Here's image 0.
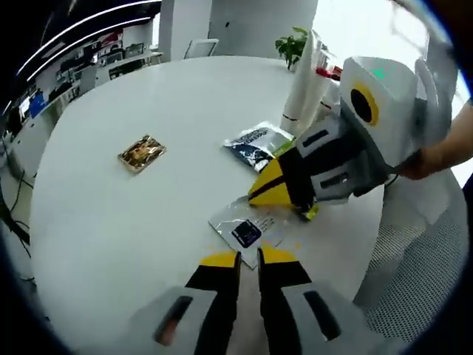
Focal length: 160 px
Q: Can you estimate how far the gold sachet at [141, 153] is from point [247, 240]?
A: 7 inches
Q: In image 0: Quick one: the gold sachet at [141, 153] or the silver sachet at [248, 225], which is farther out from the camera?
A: The gold sachet
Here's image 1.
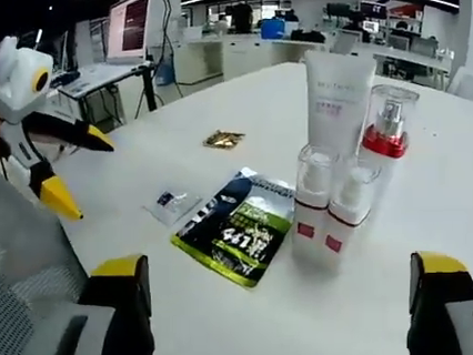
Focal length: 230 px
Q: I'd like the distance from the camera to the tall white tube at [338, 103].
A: 7 inches
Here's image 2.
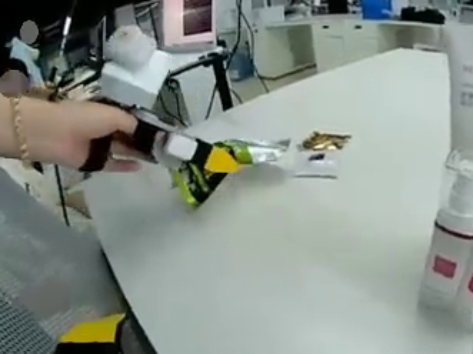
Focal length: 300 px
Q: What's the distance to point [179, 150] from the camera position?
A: 11 inches
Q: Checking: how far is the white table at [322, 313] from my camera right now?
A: 8 inches
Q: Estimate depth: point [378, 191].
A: 12 inches
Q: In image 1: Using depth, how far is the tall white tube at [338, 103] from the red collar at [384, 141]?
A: 2 inches
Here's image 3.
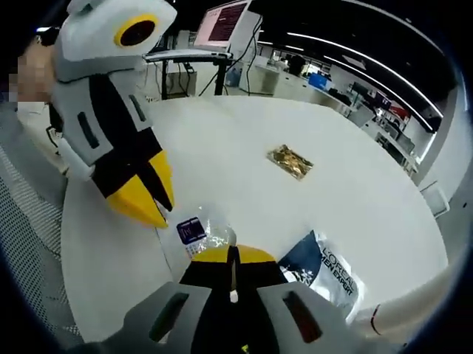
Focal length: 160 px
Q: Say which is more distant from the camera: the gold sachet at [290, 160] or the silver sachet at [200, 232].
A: The gold sachet
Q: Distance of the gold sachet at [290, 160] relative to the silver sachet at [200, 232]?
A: 7 inches
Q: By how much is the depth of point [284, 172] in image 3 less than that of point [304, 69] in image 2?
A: 140 inches
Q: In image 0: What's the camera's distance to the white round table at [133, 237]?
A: 5 inches
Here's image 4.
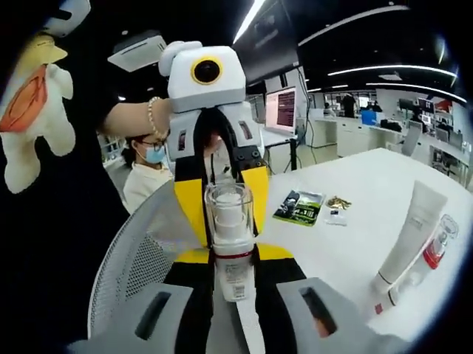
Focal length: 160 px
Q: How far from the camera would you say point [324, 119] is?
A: 111 inches
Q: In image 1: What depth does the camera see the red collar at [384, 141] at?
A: 6 inches
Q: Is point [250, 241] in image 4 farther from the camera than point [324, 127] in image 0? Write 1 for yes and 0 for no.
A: 0
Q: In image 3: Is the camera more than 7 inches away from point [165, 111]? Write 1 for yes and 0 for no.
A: 1
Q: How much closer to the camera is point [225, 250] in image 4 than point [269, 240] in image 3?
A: 2 inches
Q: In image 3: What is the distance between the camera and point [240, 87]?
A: 128 inches
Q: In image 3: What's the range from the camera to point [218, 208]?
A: 6 inches
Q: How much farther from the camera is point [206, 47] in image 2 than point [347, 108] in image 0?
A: 24 inches
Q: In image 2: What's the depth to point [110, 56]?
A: 11 inches
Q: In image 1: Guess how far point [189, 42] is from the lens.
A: 125 inches
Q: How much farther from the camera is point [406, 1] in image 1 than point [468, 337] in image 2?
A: 121 inches
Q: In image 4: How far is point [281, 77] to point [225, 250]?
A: 35 inches
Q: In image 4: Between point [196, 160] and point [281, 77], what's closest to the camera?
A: Point [196, 160]
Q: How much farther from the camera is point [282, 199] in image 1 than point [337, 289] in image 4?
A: 5 inches
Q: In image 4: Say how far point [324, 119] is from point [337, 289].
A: 139 inches
